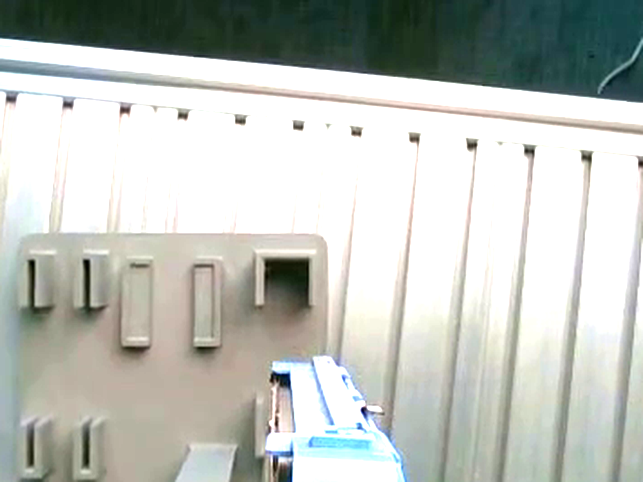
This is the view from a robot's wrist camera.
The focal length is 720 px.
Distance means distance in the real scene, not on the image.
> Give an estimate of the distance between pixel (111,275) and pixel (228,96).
Around 145 millimeters.
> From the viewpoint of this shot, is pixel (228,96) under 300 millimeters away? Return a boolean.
False
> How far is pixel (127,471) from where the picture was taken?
Around 463 millimeters.
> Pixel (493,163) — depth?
Around 500 millimeters.
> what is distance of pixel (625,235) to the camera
Around 502 millimeters.
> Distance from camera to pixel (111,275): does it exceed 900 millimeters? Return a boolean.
False
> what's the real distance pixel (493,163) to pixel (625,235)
Around 104 millimeters.
